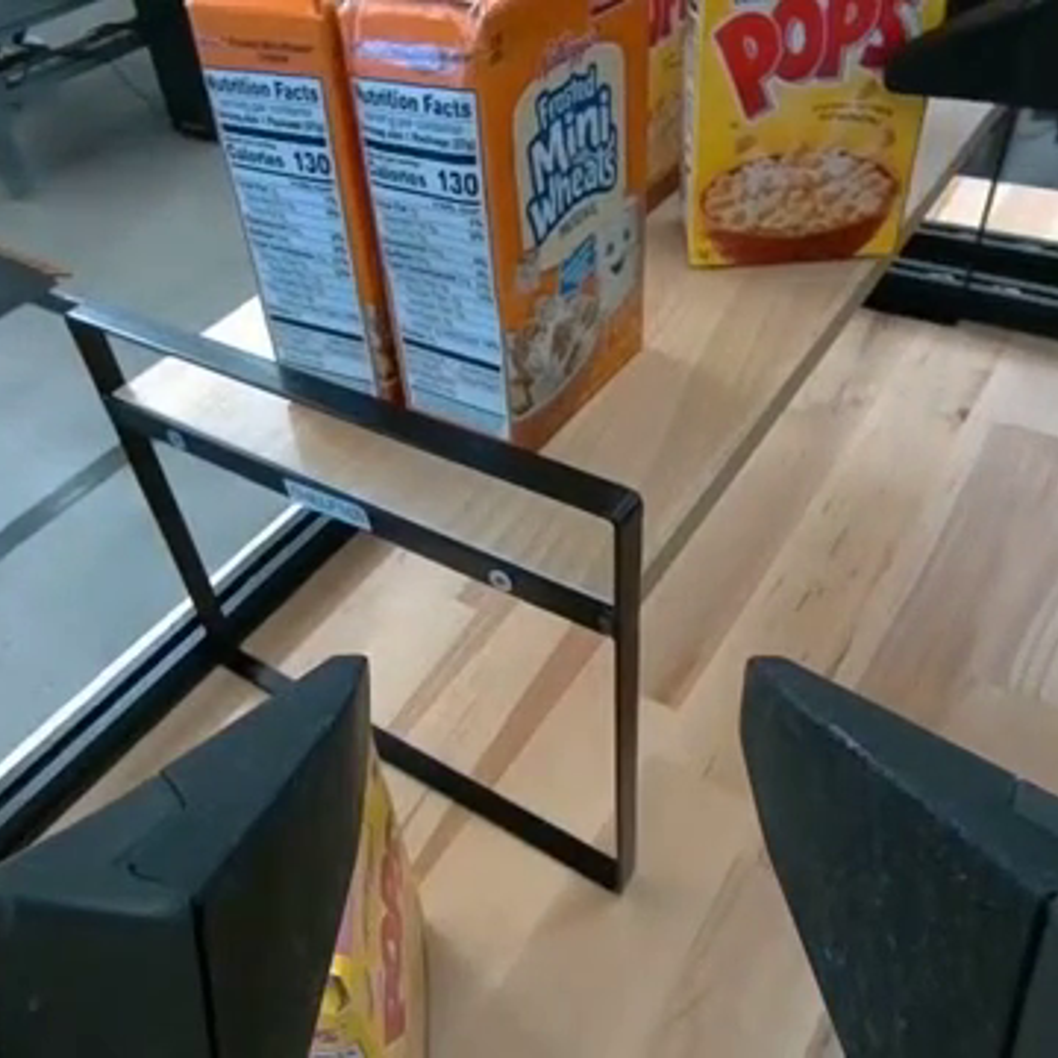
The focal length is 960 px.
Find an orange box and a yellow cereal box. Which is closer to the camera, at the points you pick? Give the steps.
Orange box: at (271, 45), depth ≈ 22.1 cm
Yellow cereal box: at (800, 136), depth ≈ 31.0 cm
Depths: 22.1 < 31.0
Closer: orange box
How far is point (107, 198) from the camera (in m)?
3.008
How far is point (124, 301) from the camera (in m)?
2.504
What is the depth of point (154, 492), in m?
0.359
